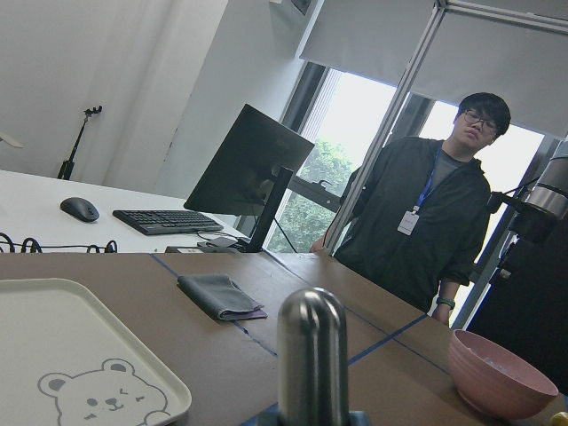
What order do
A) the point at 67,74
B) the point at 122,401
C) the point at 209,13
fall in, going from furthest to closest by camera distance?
the point at 67,74
the point at 209,13
the point at 122,401

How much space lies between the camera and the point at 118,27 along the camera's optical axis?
2.471 metres

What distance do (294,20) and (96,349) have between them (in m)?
2.683

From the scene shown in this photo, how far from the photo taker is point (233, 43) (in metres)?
2.368

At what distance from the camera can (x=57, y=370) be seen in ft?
1.335

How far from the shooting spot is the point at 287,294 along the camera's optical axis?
911mm

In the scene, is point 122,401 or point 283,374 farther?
point 122,401

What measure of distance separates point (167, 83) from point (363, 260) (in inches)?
60.85

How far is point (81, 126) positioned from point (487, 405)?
264.1cm

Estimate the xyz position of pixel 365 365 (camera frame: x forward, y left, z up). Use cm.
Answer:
(73.1, -14.3, -26.6)

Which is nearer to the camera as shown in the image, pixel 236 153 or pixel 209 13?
pixel 236 153

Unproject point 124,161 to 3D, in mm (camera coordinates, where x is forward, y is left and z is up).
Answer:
(2474, 957, 320)

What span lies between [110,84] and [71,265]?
7.284 ft

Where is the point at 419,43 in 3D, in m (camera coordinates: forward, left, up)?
(1.335, -0.437, 0.555)

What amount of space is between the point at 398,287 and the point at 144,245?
2.959 ft

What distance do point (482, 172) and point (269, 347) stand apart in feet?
3.968

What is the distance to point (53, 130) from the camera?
246.3 cm

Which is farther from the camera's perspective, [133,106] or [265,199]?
[133,106]

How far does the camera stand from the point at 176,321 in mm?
595

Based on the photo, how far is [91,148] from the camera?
2.586 meters

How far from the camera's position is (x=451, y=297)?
1.509m

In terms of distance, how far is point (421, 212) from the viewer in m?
1.498

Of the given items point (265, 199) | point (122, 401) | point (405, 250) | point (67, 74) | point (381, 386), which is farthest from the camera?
point (67, 74)
